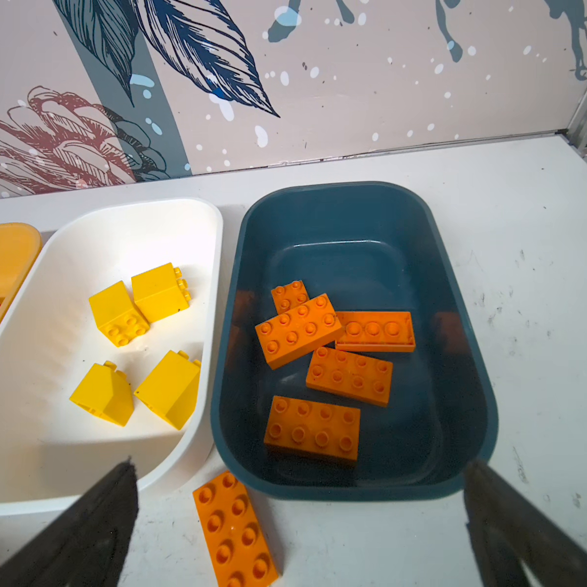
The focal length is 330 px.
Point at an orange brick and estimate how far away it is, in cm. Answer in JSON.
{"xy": [235, 529], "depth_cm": 19.8}
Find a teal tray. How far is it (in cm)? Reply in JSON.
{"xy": [362, 214], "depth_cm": 32.7}
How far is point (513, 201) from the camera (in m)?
0.373
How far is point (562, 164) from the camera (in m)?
0.405
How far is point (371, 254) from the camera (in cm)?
33.9
